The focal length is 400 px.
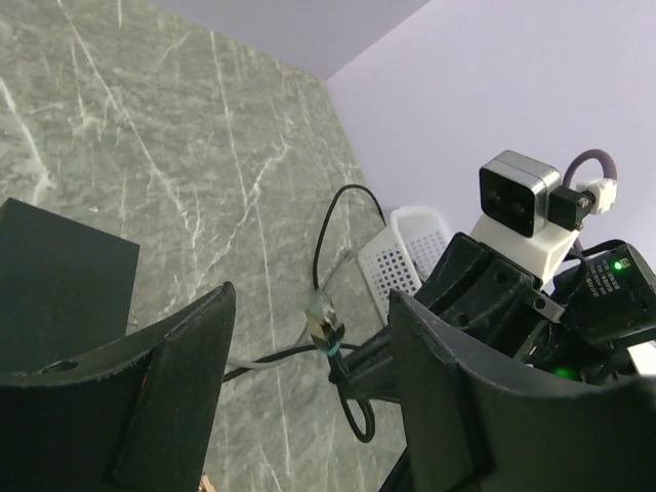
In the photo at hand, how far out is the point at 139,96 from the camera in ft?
1.474

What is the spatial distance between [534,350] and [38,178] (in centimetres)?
40.6

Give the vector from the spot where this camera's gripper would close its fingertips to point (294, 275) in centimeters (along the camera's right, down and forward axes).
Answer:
(-3.8, 1.9, 40.1)

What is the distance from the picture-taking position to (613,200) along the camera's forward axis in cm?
22.8

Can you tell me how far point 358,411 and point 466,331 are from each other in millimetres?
362

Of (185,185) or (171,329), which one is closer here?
(171,329)

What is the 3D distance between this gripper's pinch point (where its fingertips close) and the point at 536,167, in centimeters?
16.3

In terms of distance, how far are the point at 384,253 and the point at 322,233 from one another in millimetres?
106

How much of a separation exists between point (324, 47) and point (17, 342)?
740 millimetres

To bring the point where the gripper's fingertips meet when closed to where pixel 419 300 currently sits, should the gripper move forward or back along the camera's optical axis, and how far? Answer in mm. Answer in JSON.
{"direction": "forward", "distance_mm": 99}

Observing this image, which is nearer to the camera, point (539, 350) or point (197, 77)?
point (539, 350)

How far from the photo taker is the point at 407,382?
11.6cm

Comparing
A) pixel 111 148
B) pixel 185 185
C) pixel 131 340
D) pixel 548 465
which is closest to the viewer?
pixel 548 465

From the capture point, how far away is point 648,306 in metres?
0.245

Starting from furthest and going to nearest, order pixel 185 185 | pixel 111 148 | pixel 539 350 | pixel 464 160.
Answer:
pixel 464 160 > pixel 185 185 > pixel 111 148 > pixel 539 350

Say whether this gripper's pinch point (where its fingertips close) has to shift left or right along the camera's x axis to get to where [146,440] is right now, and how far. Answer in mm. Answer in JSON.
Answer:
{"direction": "left", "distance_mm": 30}

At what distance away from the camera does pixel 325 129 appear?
80.7cm

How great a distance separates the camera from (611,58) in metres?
0.656

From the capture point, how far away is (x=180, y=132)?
1.572 feet

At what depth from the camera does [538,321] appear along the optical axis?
0.232 m

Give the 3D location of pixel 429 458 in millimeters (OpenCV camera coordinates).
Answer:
(24, 48, 91)

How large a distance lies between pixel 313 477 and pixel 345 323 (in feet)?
0.723

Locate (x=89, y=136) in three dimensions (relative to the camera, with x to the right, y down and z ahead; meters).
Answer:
(-0.227, -0.107, 0.380)

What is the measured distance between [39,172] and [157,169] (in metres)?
0.117

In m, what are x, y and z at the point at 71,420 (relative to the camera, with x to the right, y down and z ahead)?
(-0.037, 0.025, 0.057)

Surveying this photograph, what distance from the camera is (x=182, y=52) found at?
0.541 m
